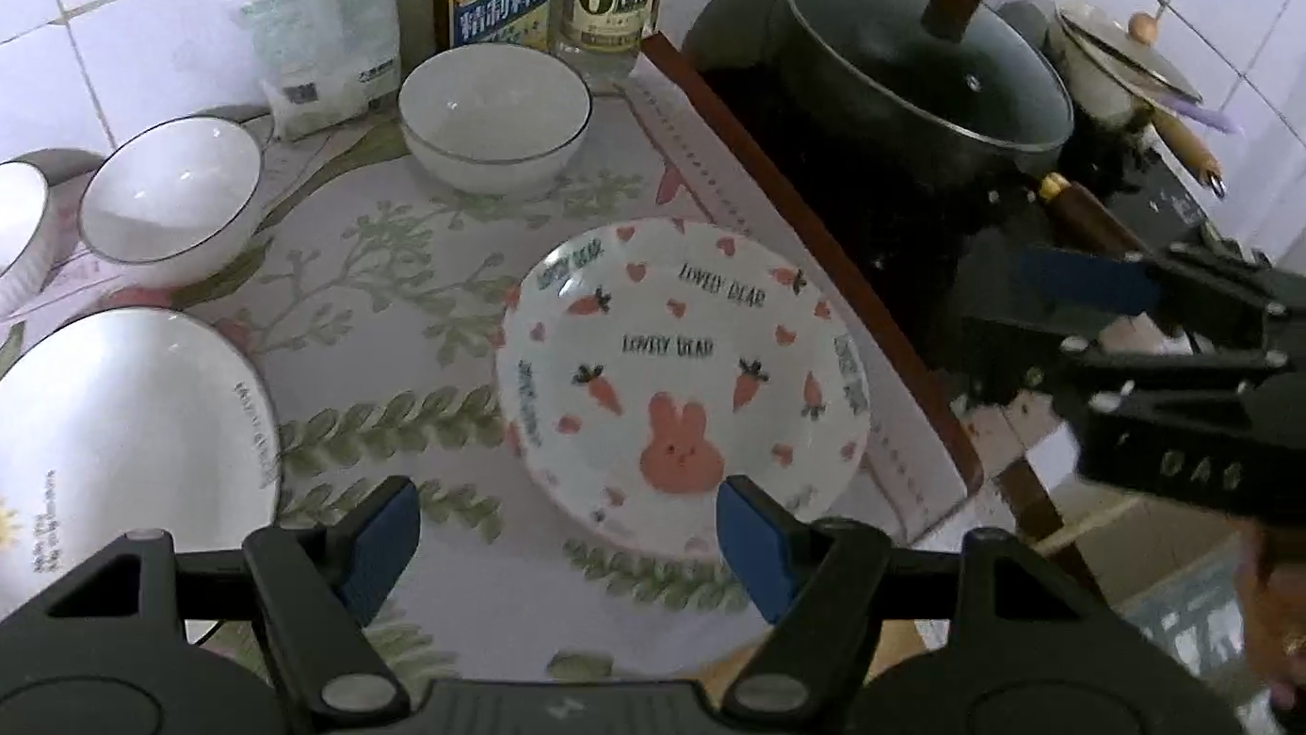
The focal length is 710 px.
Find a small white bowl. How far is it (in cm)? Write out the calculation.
Position in the image: (492, 120)
Edges: (401, 118), (589, 118)
Apparent span = 589 - 401 = 188 px
Physical span ≈ 11.3 cm
Distance from the camera = focal length × physical span / apparent span = 710 × 11.3 / 188 = 42.7 cm
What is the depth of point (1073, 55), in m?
0.57
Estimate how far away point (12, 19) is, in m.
0.29
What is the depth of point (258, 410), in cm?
31.0
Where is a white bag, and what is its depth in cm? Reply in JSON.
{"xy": [314, 1], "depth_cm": 37.3}
